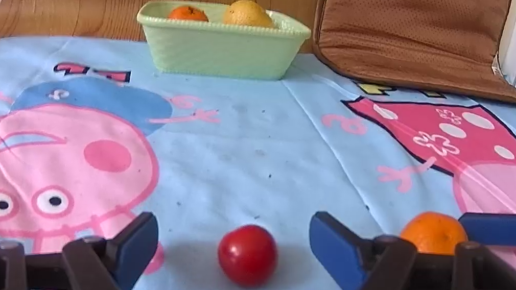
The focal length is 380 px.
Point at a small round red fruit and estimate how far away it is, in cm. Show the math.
Position in the image: (248, 256)
Opposite edges: (217, 256), (277, 256)
Size in the image = 277 − 217 = 60 px
Real size ≈ 2.5 cm
Distance from the camera = focal length × real size ÷ size in the image = 380 × 2.5 ÷ 60 = 15.8 cm
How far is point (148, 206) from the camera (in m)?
0.190
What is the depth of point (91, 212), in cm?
17.8
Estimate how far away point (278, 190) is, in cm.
21.6
